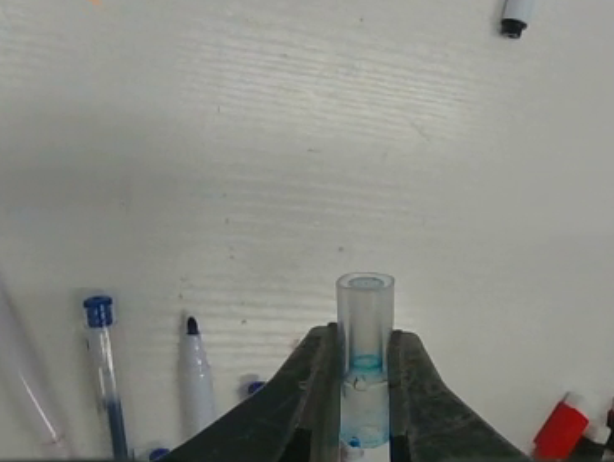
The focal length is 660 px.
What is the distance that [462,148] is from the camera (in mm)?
250

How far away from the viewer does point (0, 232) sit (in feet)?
0.642

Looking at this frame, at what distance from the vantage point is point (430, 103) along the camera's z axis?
24.2 centimetres

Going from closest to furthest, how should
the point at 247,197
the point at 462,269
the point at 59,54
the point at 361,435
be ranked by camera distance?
the point at 361,435 → the point at 59,54 → the point at 247,197 → the point at 462,269

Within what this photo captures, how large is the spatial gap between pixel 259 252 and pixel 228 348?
3.4cm

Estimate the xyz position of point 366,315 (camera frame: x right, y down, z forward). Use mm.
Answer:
(13, 18, 144)

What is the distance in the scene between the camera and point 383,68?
0.763 feet

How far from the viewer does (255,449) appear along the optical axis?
8.1 centimetres

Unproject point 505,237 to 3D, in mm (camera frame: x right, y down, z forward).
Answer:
(82, 3, 265)

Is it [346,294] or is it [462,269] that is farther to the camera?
[462,269]

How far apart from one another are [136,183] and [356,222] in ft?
0.250

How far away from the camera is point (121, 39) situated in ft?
0.656

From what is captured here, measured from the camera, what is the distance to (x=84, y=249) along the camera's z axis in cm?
20.5

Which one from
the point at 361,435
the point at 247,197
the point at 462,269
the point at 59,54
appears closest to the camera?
the point at 361,435

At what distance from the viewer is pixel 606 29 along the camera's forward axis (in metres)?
0.269

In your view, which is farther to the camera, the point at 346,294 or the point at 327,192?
the point at 327,192

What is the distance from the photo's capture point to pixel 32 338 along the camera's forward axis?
20.3 cm

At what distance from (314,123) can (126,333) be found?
3.60 inches

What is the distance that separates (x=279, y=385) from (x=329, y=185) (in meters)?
0.133

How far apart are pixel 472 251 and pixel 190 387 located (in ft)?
0.394

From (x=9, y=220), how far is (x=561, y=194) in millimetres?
208

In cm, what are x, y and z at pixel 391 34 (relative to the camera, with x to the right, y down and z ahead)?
(3.0, -6.9, 23.2)

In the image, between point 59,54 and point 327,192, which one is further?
point 327,192
